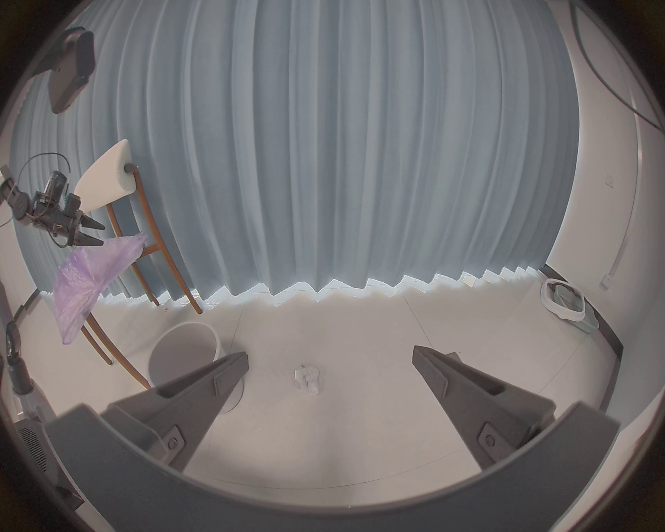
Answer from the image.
Quick one: depth of the surface at (419, 402)?
=> ~44.8 centimeters.
The surface at (344, 399) is it farther from camera than the surface at (406, 169)? Reply YES or NO.
=> NO.
Estimate, in the real 3D scene, the distance from the surface at (344, 399) to the surface at (366, 236).
=> ~59.6 centimeters.
Now find how far the surface at (391, 112) is from the surface at (419, 402).
=> ~96.7 centimeters.
how far away is the surface at (406, 169) from the surface at (233, 143)
=> ~66.0 centimeters.
